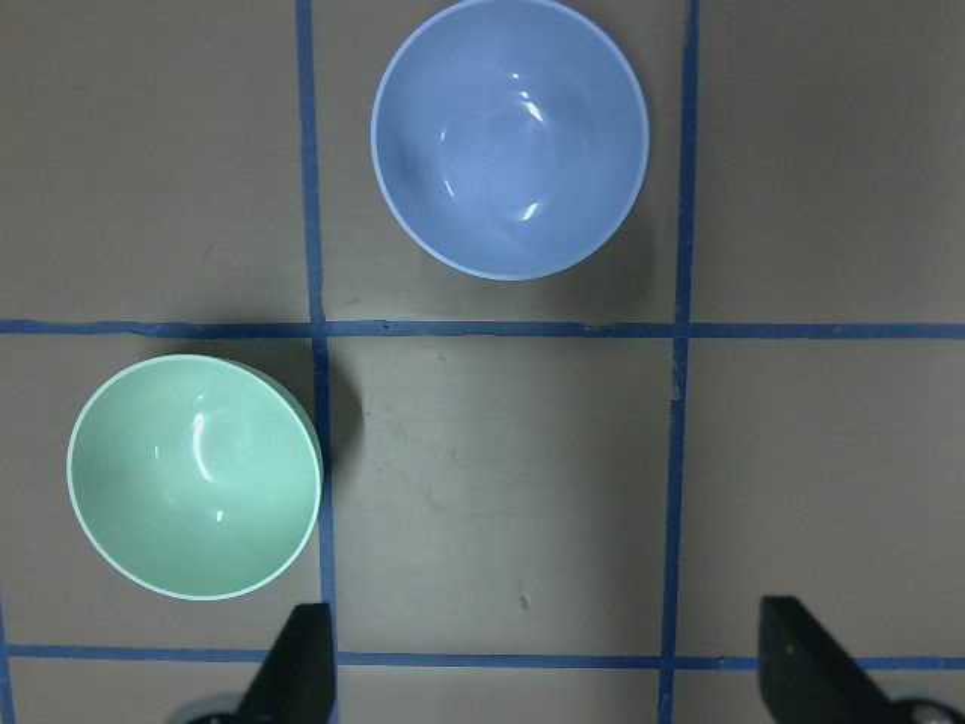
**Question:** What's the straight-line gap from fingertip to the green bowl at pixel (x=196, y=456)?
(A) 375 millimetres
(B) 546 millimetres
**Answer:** A

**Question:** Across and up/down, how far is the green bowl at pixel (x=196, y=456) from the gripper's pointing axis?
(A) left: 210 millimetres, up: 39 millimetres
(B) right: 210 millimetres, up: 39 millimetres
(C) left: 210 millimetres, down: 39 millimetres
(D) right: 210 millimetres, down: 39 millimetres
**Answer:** C

